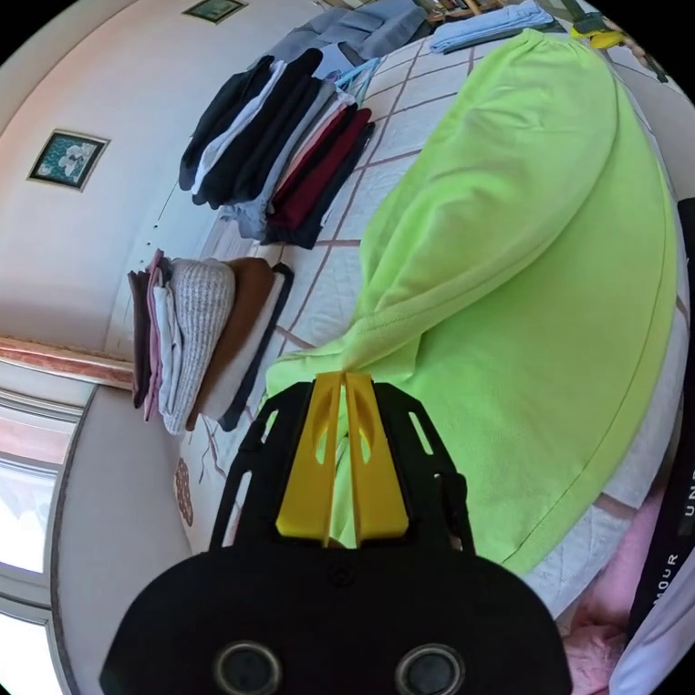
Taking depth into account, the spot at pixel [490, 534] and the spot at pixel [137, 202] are 3.041 meters apart.
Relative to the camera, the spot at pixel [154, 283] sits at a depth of 0.445 meters.
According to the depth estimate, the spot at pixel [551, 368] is 0.203 meters from the camera.
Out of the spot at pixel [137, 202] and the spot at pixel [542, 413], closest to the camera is the spot at pixel [542, 413].
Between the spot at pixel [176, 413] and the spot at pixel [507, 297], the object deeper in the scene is the spot at pixel [176, 413].
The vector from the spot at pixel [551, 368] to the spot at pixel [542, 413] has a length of 0.045 meters.
